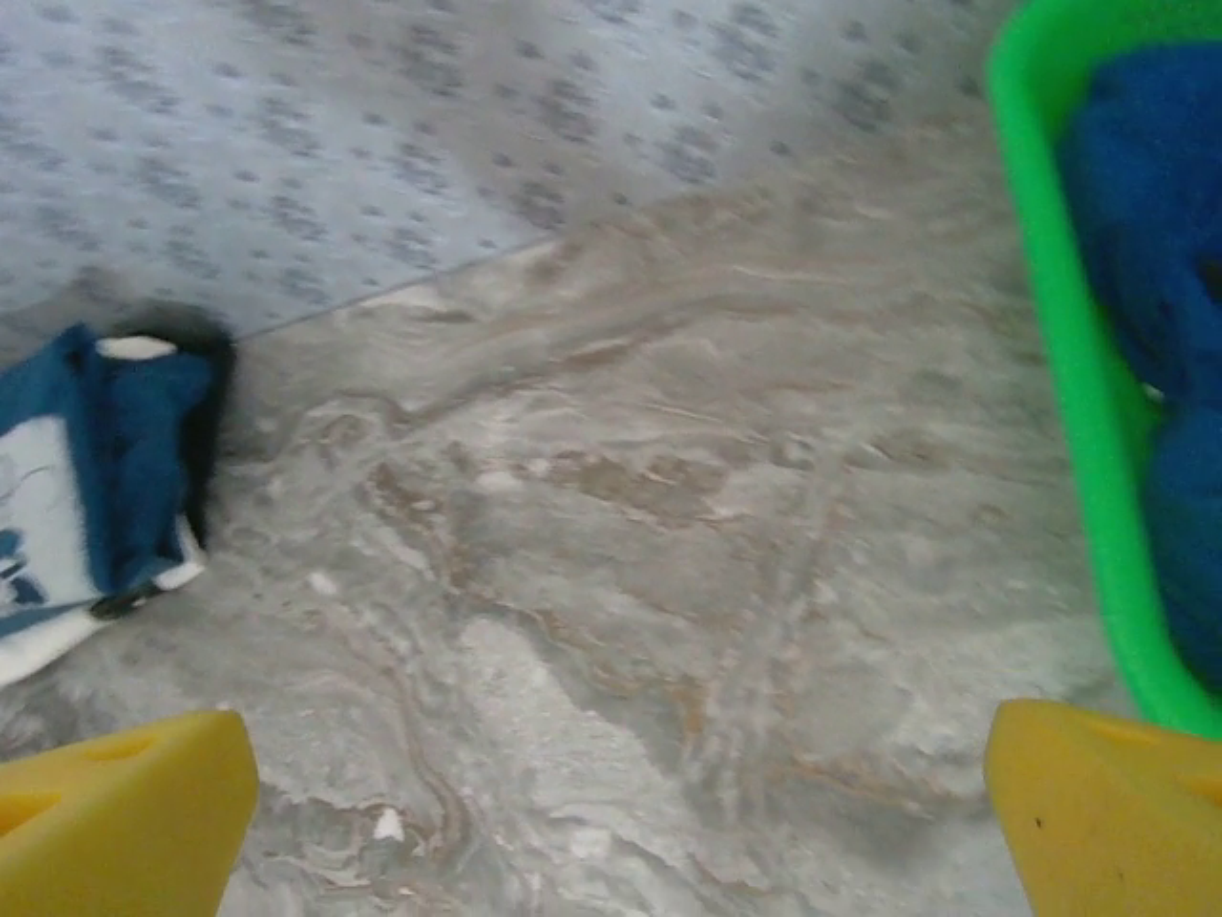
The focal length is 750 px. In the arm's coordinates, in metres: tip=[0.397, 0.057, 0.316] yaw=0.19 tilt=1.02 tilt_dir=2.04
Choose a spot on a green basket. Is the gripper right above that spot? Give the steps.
Green basket: pixel (1051, 325)
Spot straight below the gripper: (902, 835)
Error right in the picture ~ 0.102 m
Error up in the picture ~ 0.169 m
Picture right, in the arm's axes = (cos(yaw), sin(yaw)) = (cos(0.19), sin(0.19)) = (0.982, 0.189)
Picture up, in the arm's axes = (-sin(yaw), cos(yaw)) = (-0.189, 0.982)
Move = error right * picture right + error up * picture up = 0.102 * (0.982, 0.189) + 0.169 * (-0.189, 0.982) = (0.068, 0.185) m
New position = tip + move = (0.397, 0.057) + (0.068, 0.185) = (0.465, 0.242) m
Length of the move = sqrt(0.068**2 + 0.185**2) = 0.197 m
Lined up (within 0.02 m)? 0.197 >= 0.02, so no
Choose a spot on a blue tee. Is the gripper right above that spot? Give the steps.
Blue tee: pixel (1146, 211)
Spot straight below the gripper: (902, 835)
Error right in the picture ~ 0.154 m
Error up in the picture ~ 0.223 m
Picture right, in the arm's axes = (cos(yaw), sin(yaw)) = (cos(0.19), sin(0.19)) = (0.982, 0.189)
Picture up, in the arm's axes = (-sin(yaw), cos(yaw)) = (-0.189, 0.982)
Move = error right * picture right + error up * picture up = 0.154 * (0.982, 0.189) + 0.223 * (-0.189, 0.982) = (0.109, 0.248) m
New position = tip + move = (0.397, 0.057) + (0.109, 0.248) = (0.506, 0.305) m
Length of the move = sqrt(0.109**2 + 0.248**2) = 0.271 m
Lined up (within 0.02 m)? 0.271 >= 0.02, so no
